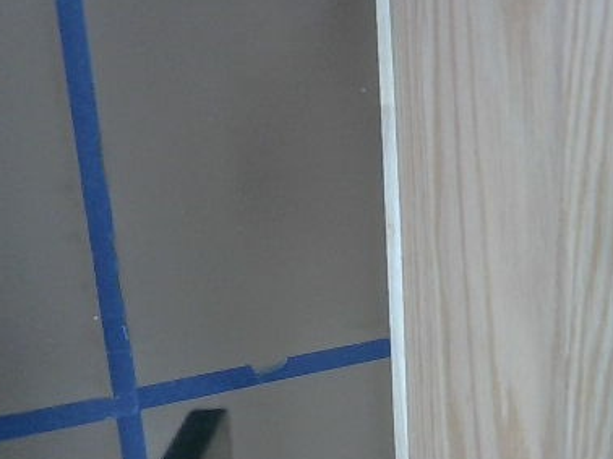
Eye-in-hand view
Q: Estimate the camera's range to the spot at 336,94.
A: Approximately 35.0cm.
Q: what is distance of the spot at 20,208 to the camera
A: About 31.7cm.
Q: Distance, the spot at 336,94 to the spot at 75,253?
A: About 13.2cm, straight-line.
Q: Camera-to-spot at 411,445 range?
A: Depth: 35.3cm.
